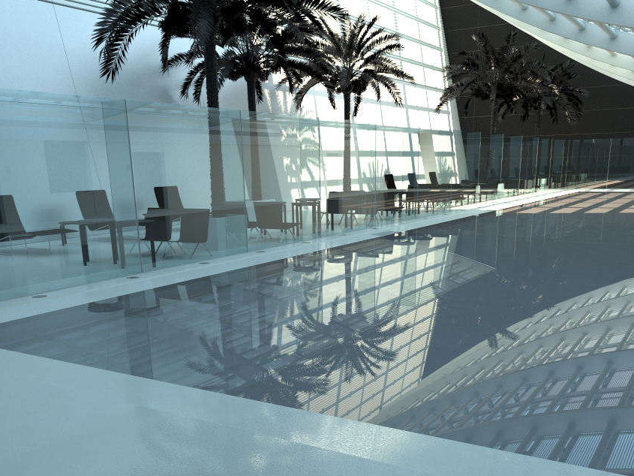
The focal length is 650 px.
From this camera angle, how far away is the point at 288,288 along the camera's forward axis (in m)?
9.38

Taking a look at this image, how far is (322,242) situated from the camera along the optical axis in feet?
48.4

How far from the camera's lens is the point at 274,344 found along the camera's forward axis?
6.38 metres

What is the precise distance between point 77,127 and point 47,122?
1.62 ft

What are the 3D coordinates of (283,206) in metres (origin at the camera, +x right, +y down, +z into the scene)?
(-0.72, -0.65, 14.23)

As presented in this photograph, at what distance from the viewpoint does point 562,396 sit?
472cm

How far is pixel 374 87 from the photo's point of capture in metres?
24.0

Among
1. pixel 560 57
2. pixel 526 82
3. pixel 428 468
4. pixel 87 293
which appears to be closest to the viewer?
pixel 428 468

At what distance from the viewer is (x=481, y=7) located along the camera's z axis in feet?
136

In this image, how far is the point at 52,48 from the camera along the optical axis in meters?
17.6

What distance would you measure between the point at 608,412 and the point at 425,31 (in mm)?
37949

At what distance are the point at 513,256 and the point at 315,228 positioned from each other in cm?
488

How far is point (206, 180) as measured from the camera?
12135 millimetres

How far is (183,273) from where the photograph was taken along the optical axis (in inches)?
426

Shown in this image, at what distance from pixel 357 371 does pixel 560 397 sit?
5.35ft

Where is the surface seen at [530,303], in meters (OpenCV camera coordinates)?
(2.61, 0.80, 8.02)

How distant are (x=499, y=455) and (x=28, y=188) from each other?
7521 millimetres

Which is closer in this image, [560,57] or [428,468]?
[428,468]

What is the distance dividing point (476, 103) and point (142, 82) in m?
26.6

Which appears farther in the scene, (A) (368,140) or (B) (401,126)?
(B) (401,126)

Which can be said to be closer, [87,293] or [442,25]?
[87,293]

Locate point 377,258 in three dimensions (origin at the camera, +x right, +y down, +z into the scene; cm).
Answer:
(112, 39, 1225)

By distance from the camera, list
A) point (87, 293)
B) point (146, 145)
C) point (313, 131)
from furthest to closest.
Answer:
point (313, 131) → point (146, 145) → point (87, 293)
